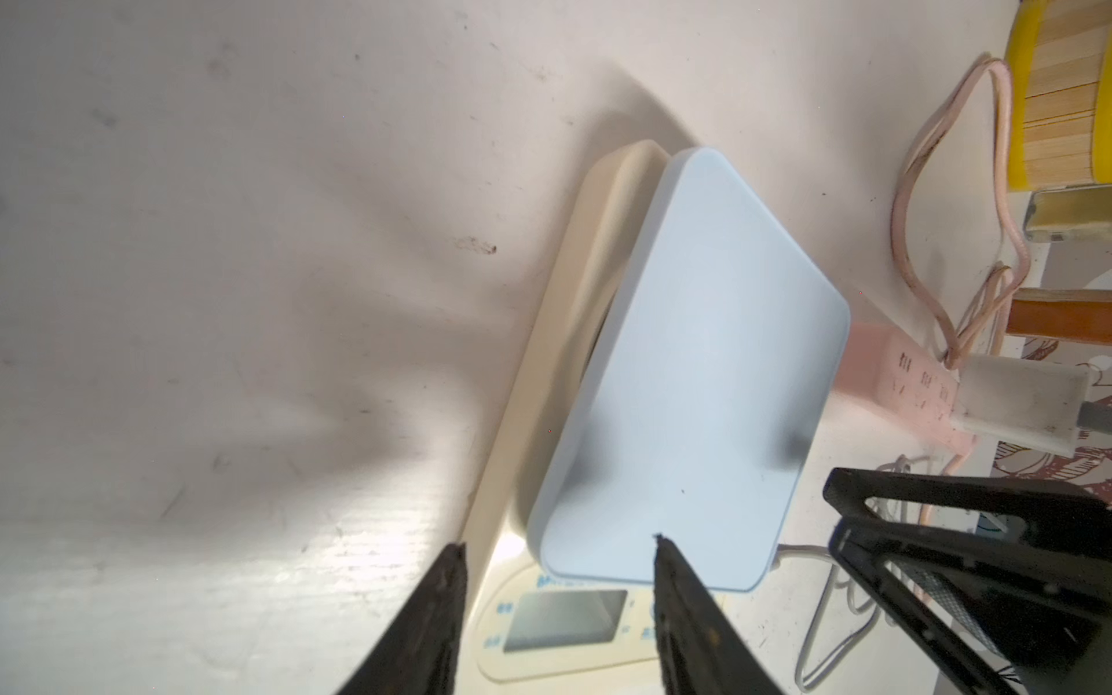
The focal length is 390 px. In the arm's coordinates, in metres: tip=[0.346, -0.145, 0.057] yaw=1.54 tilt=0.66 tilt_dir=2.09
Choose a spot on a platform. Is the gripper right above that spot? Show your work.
Platform: at (692, 373)
Going straight down, the gripper lands at: (534, 538)
Gap right in the image: about 0.055 m
Gap up in the image: about 0.036 m
Image right, in the arm's axes = (cos(yaw), sin(yaw)) = (cos(1.54), sin(1.54)) = (0.031, 1.000)
Image up, in the arm's axes = (-sin(yaw), cos(yaw)) = (-1.000, 0.031)
Move = gap right * image right + gap up * image up = 0.055 * (0.031, 1.000) + 0.036 * (-1.000, 0.031) = (-0.034, 0.056) m
Goal = tip + move = (0.346, -0.145) + (-0.034, 0.056) = (0.312, -0.089) m
Length of the move = sqrt((-0.034)^2 + 0.056^2) = 0.066 m
Lined up (within 0.02 m)? 0.066 >= 0.02, so no
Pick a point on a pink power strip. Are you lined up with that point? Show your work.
Pink power strip: at (891, 385)
Going straight down, the gripper lands at: (534, 538)
Gap right in the image: about 0.239 m
Gap up in the image: about 0.005 m
Image right, in the arm's axes = (cos(yaw), sin(yaw)) = (cos(1.54), sin(1.54)) = (0.031, 1.000)
Image up, in the arm's axes = (-sin(yaw), cos(yaw)) = (-1.000, 0.031)
Move = gap right * image right + gap up * image up = 0.239 * (0.031, 1.000) + 0.005 * (-1.000, 0.031) = (0.002, 0.239) m
Goal = tip + move = (0.346, -0.145) + (0.002, 0.239) = (0.348, 0.094) m
Length of the move = sqrt(0.002^2 + 0.239^2) = 0.239 m
Lined up (within 0.02 m)? 0.239 >= 0.02, so no
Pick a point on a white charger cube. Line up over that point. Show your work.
White charger cube: at (1016, 403)
Going straight down, the gripper lands at: (534, 538)
Gap right in the image: about 0.358 m
Gap up in the image: about -0.017 m, ignoring height (the point only appears above the landing spot because of the viewpoint)
Image right, in the arm's axes = (cos(yaw), sin(yaw)) = (cos(1.54), sin(1.54)) = (0.031, 1.000)
Image up, in the arm's axes = (-sin(yaw), cos(yaw)) = (-1.000, 0.031)
Move = gap right * image right + gap up * image up = 0.358 * (0.031, 1.000) + (-0.017) * (-1.000, 0.031) = (0.028, 0.357) m
Goal = tip + move = (0.346, -0.145) + (0.028, 0.357) = (0.374, 0.212) m
Length of the move = sqrt(0.028^2 + 0.357^2) = 0.358 m
Already lined up (within 0.02 m)? 0.358 >= 0.02, so no
